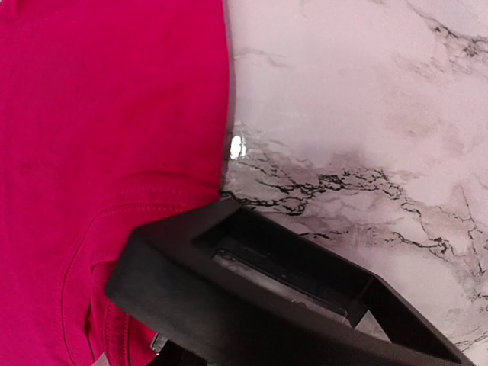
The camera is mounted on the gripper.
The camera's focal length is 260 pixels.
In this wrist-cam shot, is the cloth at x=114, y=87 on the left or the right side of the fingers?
Pretty sure it's left.
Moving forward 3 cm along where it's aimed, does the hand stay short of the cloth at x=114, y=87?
yes
